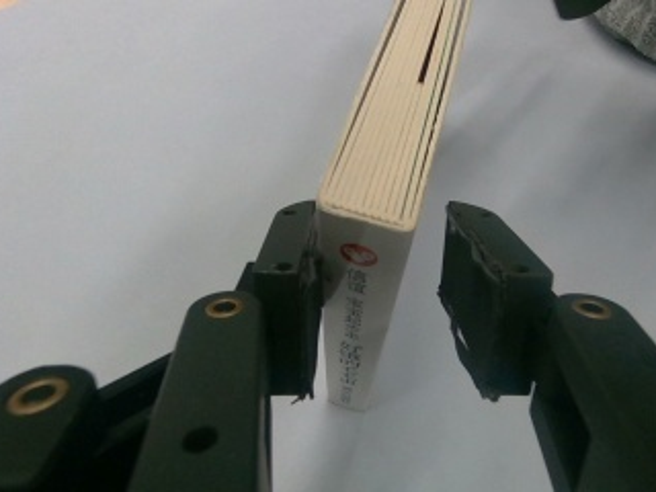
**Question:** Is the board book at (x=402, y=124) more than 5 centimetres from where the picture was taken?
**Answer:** Yes

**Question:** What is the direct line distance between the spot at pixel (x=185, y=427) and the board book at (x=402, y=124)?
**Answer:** 6.8 centimetres

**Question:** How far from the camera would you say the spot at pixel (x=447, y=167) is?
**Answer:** 24.3 centimetres

